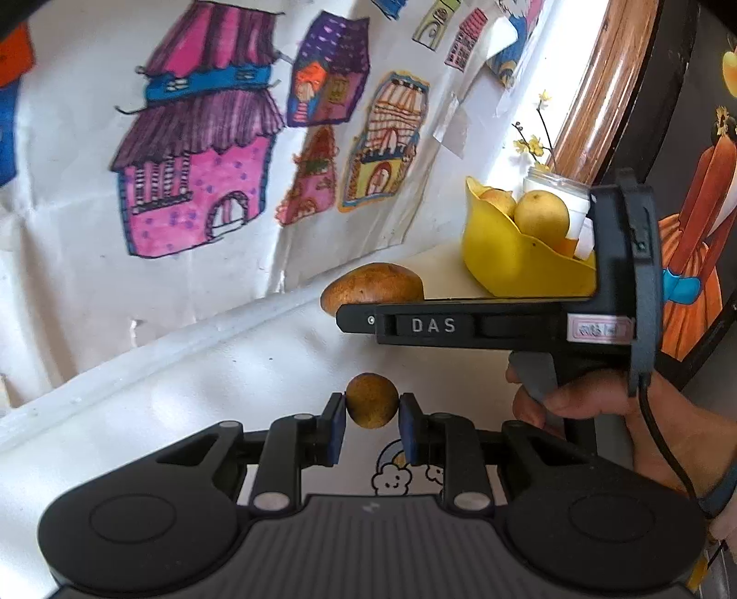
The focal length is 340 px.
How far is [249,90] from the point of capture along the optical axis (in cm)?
11.3

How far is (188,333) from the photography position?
0.173 metres

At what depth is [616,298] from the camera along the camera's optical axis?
113mm

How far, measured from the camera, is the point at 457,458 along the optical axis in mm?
77

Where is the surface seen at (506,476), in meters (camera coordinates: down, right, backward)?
(0.043, 0.038, -0.082)

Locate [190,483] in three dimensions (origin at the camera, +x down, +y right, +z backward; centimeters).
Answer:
(3.5, -3.9, -6.0)

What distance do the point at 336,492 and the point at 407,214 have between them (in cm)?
24.9

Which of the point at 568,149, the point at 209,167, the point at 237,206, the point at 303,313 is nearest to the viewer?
the point at 209,167

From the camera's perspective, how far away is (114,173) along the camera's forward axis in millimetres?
90

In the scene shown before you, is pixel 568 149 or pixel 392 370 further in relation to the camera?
pixel 568 149

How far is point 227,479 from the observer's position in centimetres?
7.3

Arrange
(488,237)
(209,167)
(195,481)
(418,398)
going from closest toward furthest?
(195,481) < (209,167) < (418,398) < (488,237)

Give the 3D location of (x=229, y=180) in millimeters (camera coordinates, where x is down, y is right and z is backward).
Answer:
(-62, -64, -135)

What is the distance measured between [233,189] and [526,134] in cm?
38.1

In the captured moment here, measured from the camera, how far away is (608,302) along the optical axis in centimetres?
11.6

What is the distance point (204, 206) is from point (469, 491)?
14.5 cm

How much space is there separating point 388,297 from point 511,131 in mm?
308

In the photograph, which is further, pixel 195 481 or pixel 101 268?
pixel 101 268

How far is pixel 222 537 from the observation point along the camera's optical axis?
0.045 meters

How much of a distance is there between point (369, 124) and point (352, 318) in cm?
12.1

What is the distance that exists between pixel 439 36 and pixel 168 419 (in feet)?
0.961

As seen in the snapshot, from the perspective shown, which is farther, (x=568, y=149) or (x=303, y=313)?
(x=568, y=149)

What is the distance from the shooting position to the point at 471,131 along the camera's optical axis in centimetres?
32.0
